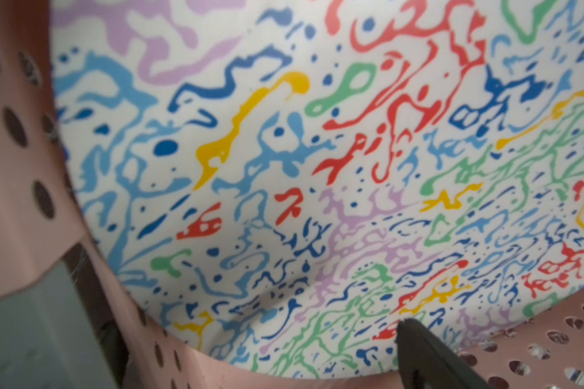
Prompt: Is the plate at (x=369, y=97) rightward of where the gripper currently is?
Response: yes

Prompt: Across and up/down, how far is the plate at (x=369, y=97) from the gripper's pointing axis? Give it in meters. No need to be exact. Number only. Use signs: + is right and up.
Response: 0.03, 0.07

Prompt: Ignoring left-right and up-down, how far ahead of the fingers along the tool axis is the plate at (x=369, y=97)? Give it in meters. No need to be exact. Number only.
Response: 0.02

